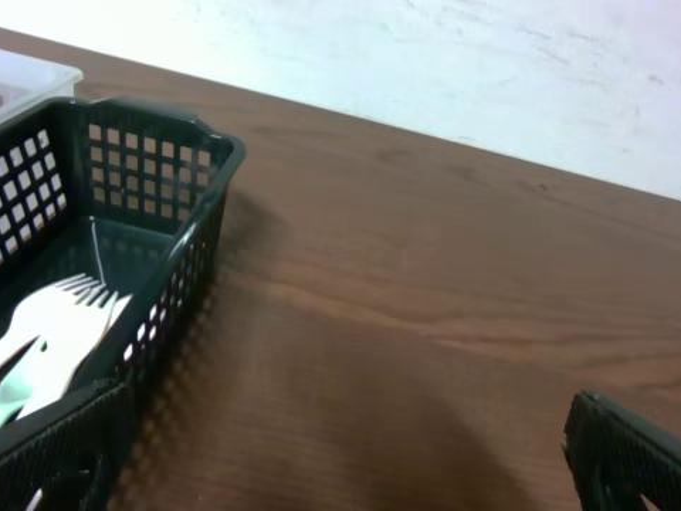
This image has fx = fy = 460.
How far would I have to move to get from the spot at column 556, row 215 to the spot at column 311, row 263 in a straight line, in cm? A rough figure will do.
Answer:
29 cm
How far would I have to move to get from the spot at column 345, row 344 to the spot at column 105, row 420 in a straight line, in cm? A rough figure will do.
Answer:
21 cm
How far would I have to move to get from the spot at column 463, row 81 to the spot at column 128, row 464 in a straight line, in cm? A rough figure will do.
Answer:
49 cm
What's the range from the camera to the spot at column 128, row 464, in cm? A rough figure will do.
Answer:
21 cm
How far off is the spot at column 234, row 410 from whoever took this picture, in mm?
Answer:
244 mm
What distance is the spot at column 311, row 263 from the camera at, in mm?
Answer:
348 mm
